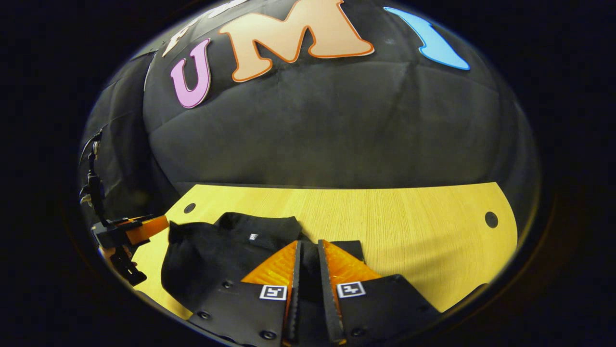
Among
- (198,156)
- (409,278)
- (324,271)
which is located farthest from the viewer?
(198,156)

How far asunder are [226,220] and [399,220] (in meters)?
0.331

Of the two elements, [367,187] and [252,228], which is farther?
[367,187]

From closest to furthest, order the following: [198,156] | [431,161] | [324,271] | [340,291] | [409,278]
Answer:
1. [340,291]
2. [324,271]
3. [409,278]
4. [431,161]
5. [198,156]

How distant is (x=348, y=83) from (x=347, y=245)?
37.1 cm

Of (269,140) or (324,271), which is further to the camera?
(269,140)

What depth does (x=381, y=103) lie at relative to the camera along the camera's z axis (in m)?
0.285

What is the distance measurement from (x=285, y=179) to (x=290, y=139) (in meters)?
0.146

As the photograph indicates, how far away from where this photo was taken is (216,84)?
313 mm

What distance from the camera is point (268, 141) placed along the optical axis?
1.363 ft

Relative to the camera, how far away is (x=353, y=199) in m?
0.322

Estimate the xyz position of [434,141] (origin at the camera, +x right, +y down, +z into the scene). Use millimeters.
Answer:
(345, -140, 295)

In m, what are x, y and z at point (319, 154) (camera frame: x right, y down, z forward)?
(0.042, -0.102, 0.411)

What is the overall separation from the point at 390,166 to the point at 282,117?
32.0cm

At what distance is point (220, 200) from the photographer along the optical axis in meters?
0.409

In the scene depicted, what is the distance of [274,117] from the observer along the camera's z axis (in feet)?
1.201

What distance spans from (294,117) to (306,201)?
0.233 meters

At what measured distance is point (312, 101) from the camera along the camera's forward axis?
0.323 m

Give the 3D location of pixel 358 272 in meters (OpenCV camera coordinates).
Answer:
(0.035, 0.060, 0.083)

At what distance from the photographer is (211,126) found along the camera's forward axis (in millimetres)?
402

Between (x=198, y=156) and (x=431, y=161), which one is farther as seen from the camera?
(x=198, y=156)

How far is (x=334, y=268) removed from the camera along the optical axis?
92 millimetres

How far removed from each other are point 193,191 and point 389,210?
2.067 feet
